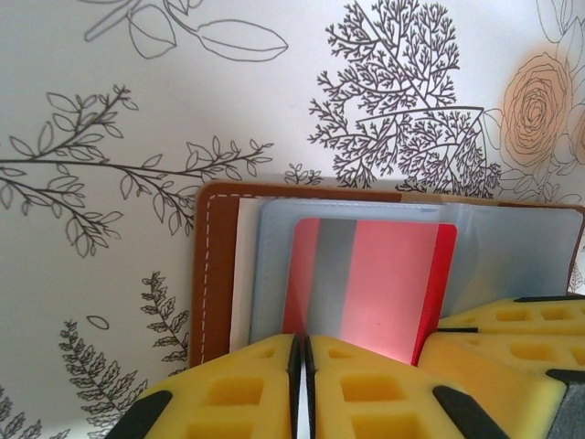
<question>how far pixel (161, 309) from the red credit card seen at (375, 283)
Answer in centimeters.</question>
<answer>5.7 cm</answer>
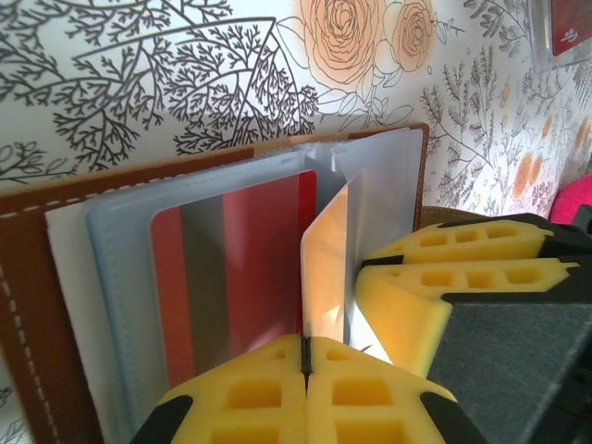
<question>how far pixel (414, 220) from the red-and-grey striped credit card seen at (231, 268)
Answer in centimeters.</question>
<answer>10.6 cm</answer>
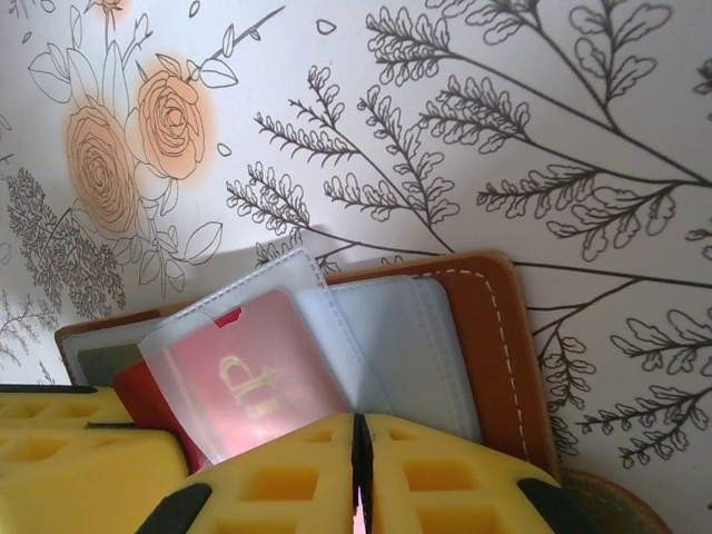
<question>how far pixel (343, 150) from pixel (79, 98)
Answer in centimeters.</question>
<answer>9.7 cm</answer>
